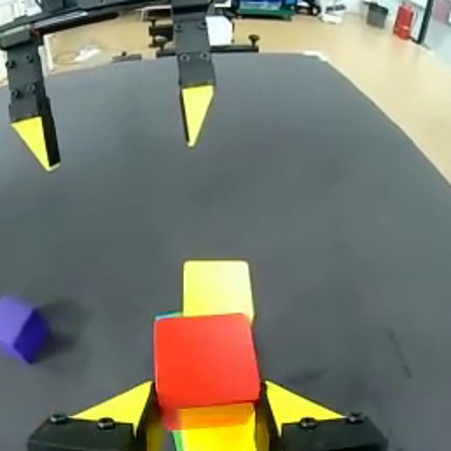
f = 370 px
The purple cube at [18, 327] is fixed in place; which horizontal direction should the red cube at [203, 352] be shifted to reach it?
Left.
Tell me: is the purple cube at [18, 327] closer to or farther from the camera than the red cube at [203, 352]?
Farther.
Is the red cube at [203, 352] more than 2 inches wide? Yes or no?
No.
